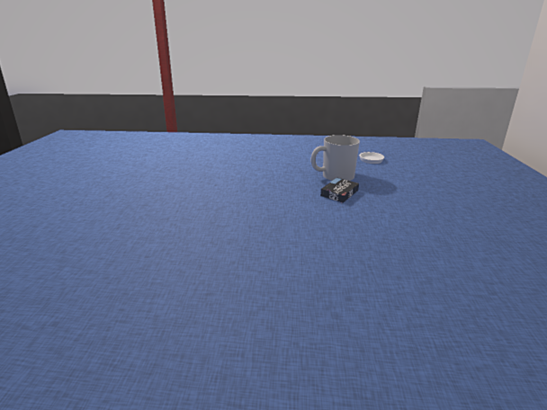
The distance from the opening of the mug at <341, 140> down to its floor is 0.071 m.
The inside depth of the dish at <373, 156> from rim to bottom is 0.008 m.
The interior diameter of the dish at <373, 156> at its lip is 0.051 m.
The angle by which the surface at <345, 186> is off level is 1 degree.
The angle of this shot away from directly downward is 62 degrees.
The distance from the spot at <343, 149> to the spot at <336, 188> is 0.088 m.
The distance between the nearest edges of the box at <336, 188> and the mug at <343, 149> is 0.017 m.
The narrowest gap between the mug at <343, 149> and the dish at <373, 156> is 0.073 m.
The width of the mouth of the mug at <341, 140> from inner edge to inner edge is 0.068 m.
